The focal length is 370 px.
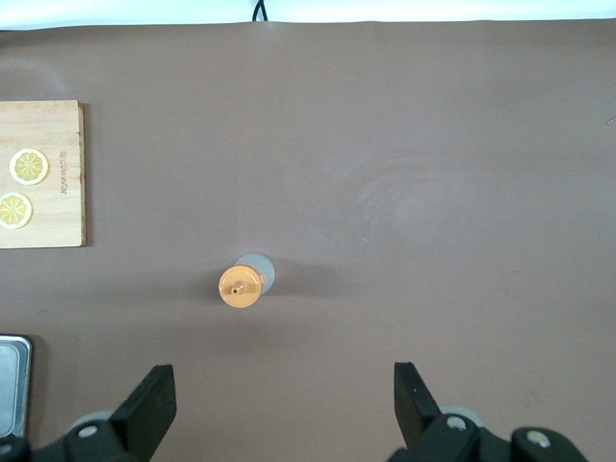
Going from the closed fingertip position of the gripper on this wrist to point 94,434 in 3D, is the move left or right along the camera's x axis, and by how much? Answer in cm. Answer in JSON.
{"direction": "left", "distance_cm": 4.9}

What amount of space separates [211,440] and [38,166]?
0.54 metres

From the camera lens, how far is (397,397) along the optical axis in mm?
143

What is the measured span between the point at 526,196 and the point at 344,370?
42.9 cm

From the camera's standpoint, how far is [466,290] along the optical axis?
63.0 cm

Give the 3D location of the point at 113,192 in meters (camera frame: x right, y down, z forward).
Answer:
(-0.332, -0.068, 0.624)

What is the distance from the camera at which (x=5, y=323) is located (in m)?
0.62

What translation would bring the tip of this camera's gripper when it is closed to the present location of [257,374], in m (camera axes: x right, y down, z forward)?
(-0.078, 0.179, 0.459)

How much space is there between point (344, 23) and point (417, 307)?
0.50 m

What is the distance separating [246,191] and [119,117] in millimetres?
249

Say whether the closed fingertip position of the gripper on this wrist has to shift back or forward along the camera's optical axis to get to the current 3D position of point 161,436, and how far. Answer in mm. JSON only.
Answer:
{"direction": "back", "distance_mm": 31}

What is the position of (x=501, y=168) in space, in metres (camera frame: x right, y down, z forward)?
(0.328, -0.109, 0.633)

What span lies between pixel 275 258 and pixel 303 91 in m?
0.29

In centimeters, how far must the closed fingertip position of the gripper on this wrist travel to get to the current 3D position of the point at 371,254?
47.9

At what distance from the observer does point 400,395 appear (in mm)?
139

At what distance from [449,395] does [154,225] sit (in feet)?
1.88

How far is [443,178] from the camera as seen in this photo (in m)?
0.63

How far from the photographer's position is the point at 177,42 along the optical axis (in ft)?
2.06

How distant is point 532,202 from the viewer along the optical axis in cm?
63.3

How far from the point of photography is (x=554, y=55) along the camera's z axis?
637 millimetres

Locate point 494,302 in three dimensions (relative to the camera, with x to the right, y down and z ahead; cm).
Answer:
(31.3, 12.0, 63.0)

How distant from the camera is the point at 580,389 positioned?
0.63 metres
